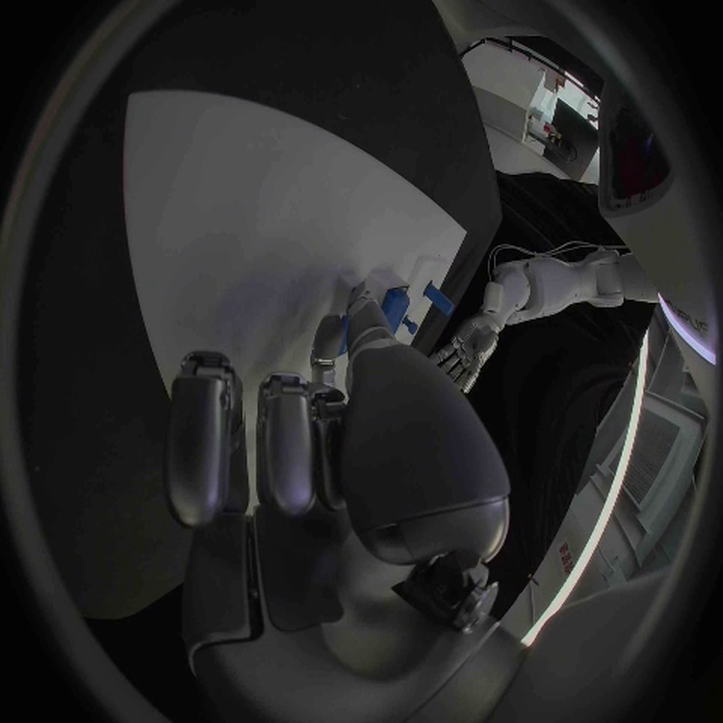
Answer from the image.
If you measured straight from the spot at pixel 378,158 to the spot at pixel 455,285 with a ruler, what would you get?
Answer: That's roughly 43.1 cm.
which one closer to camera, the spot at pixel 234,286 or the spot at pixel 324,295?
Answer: The spot at pixel 234,286 is nearer the lens.
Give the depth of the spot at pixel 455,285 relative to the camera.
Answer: I'd say 46.1 cm.
